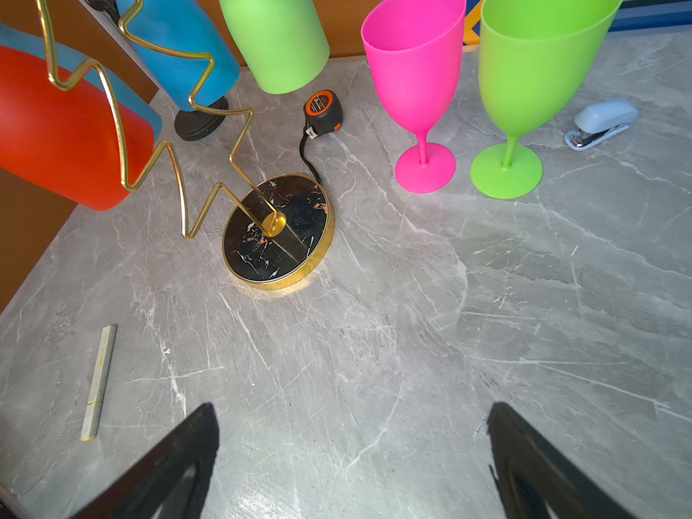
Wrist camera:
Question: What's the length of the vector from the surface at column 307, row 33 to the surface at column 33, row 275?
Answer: 25.2 inches

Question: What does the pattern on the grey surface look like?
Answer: It has pale, irregular veins running across it, like marble.

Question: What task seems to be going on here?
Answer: Unclear; the gripper isn't holding anything.

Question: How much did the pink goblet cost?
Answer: Can't tell from the photo.

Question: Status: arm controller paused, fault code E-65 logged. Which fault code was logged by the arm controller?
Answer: E-65

